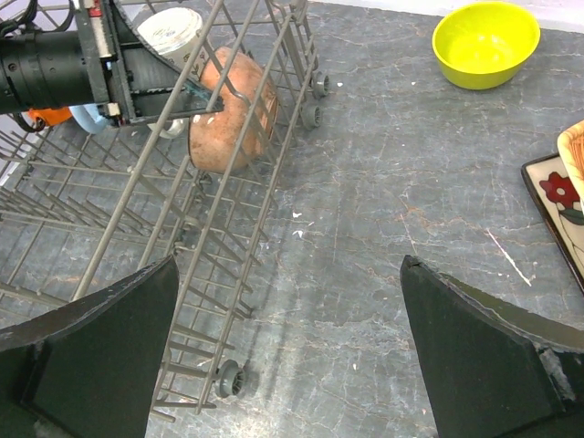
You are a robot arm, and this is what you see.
How far is point (384, 101) from point (502, 91)? Measure in centimetres. Digits only. 13.9
What's the range from the camera to point (384, 101)? Measure in centimetres. Digits only. 51.4
Order point (66, 36) and point (425, 132) by distance to the camera: which is closest? point (66, 36)
Tell me the distance between the camera and point (405, 121). Measure in centimetres. Digits only. 49.2
Say the depth of point (581, 344). Measure in centimetres. Digits only. 6.8
Less than 60 centimetres from the camera: is that where point (502, 91) is? Yes
Please compute the straight-line distance between point (66, 36) and point (129, 63). Measure in centimetres. Digits only. 4.7
Does point (129, 63) lie beyond 14 centimetres of the camera? Yes
